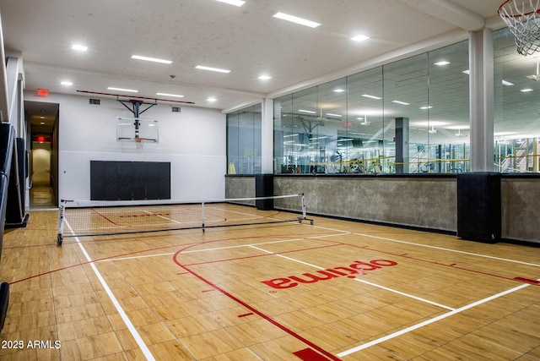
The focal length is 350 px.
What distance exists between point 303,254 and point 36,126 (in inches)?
950

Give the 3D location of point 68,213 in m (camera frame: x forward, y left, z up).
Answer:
(13.48, 7.72, -1.26)

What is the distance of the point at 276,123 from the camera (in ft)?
48.3

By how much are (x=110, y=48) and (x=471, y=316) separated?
32.2 ft

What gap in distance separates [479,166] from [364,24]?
4034 millimetres

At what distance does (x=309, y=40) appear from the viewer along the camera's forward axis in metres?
8.66

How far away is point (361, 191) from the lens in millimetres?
10703

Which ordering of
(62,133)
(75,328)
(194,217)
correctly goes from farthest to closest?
(62,133), (194,217), (75,328)

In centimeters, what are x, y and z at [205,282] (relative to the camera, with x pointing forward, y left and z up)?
(468, 86, -136)

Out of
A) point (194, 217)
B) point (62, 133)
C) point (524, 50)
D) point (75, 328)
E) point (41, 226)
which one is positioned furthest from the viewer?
point (62, 133)

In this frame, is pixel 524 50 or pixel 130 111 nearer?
pixel 524 50

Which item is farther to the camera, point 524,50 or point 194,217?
point 194,217

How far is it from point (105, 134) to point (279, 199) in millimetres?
8196

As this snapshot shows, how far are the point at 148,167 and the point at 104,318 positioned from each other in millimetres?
13538

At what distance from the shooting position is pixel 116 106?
15656 millimetres

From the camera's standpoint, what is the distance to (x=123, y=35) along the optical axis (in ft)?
27.4

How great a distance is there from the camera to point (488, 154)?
7.60 meters

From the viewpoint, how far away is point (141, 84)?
12992 mm

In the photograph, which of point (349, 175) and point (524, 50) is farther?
point (349, 175)

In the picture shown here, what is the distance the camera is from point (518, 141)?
8938mm

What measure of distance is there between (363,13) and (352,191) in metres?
5.37

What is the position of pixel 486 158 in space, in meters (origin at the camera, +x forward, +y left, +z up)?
(7.60, -4.68, 0.47)

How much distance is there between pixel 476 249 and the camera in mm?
6797
